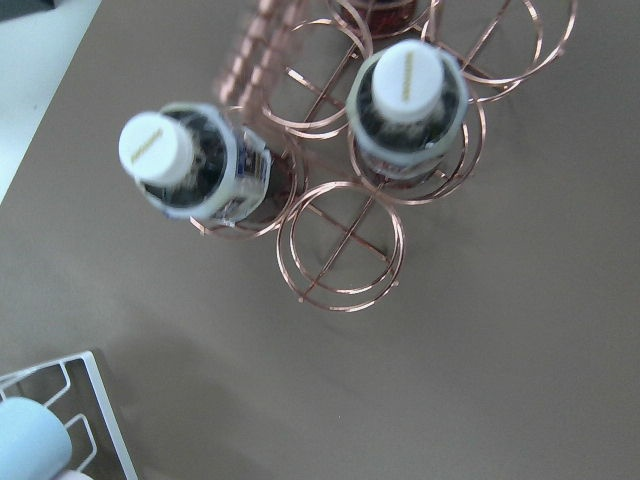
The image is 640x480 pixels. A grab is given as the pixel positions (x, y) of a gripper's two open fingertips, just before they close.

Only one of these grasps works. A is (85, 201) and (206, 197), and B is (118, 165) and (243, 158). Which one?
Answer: B

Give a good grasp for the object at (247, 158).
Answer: [[108, 186], [247, 132]]

